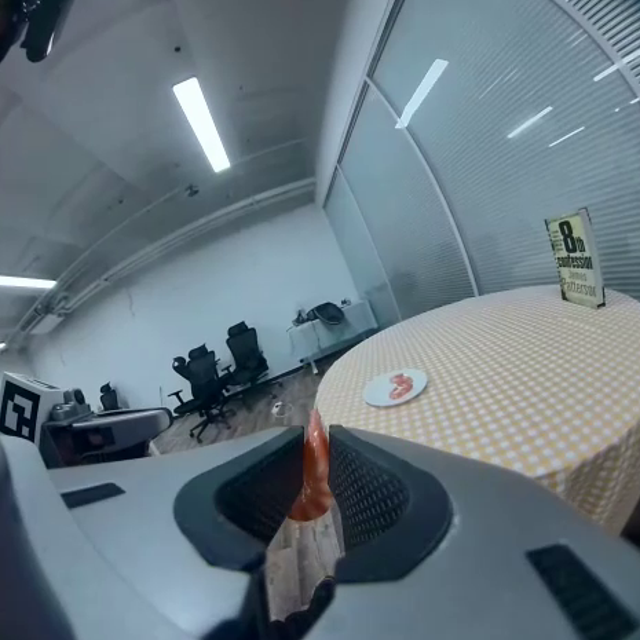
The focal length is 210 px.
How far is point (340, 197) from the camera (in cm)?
235.4
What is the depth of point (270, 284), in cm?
325.1
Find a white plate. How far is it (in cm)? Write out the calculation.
Pixel: (379, 388)
Edge pixels: (363, 397), (427, 379)
Apparent span = √((427 − 363)² + (397 − 379)²) = 66 px
True span ≈ 15.0 cm
Depth = focal length × true span / apparent span = 210 × 15.0 / 66 = 47.7 cm
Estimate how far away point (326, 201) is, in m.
2.834
